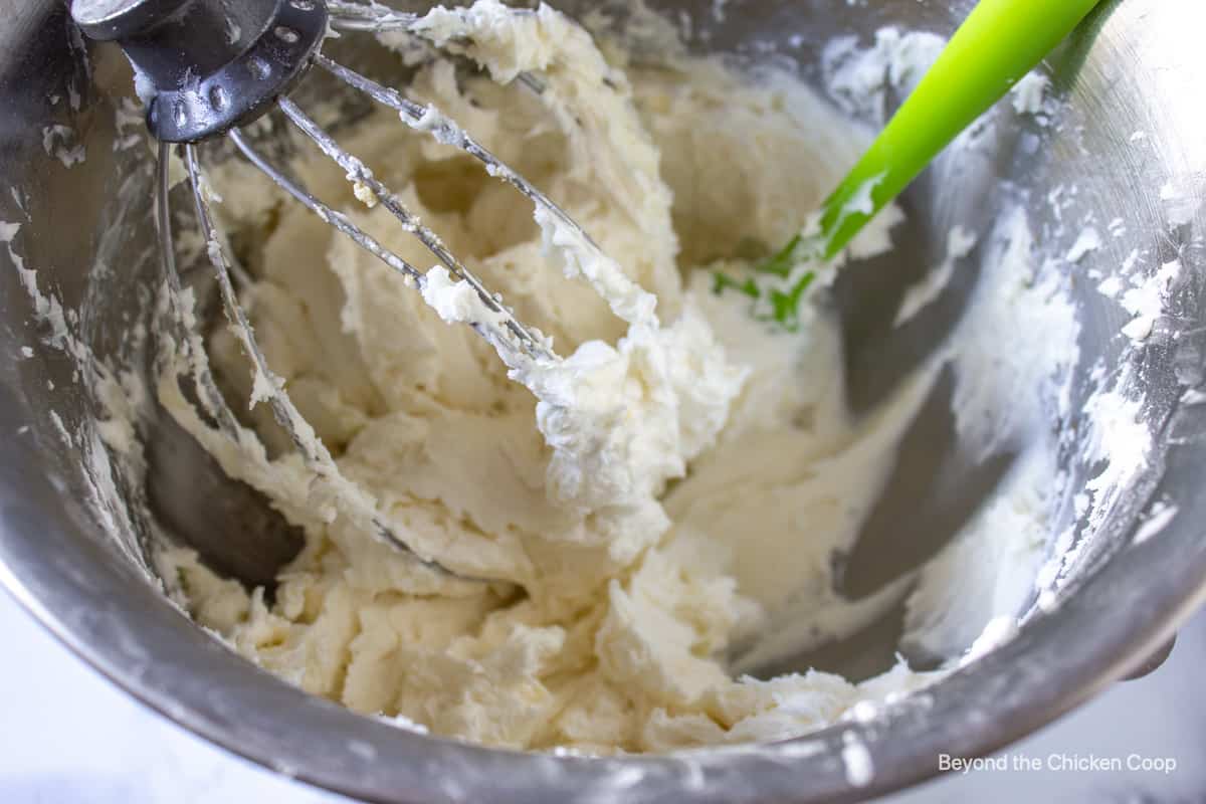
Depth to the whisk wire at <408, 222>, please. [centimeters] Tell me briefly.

Depth: 29.7 centimeters.

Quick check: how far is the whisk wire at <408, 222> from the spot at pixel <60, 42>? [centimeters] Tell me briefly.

Roughly 8.5 centimeters in a straight line.

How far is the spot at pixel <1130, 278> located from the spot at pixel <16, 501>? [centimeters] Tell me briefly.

Looks like 24.2 centimeters.

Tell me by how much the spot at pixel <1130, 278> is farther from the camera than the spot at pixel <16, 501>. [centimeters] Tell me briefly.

Looks like 6.2 centimeters.

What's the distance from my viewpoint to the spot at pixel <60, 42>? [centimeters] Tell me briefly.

It's about 30.3 centimeters away.

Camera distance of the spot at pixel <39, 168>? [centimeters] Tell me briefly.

Somewhere near 30.5 centimeters.

